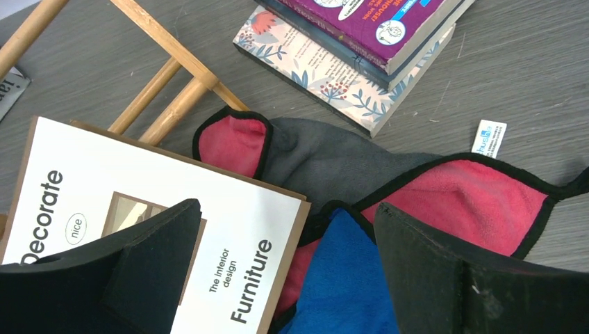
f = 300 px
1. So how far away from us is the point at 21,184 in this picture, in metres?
0.224 m
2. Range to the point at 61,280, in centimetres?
6.0 cm
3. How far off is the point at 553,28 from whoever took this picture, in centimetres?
27.1 cm
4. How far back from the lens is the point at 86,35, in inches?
18.1 in
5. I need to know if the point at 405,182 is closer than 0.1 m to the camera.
no
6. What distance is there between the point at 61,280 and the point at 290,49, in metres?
0.305 m
